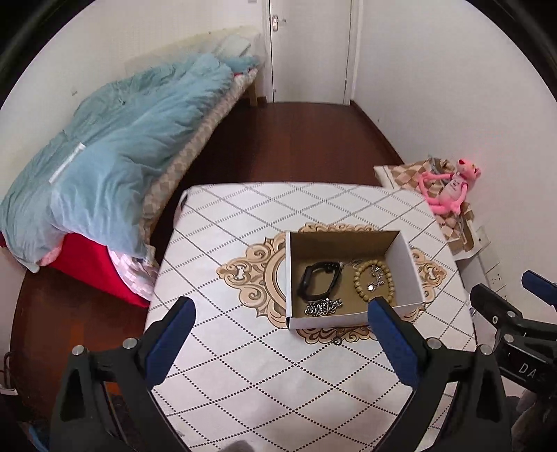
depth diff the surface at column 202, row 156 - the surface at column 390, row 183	55.2 centimeters
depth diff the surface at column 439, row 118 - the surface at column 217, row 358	46.8 centimeters
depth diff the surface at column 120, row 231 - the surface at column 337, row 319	9.8 centimeters
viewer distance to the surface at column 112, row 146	33.9 centimeters
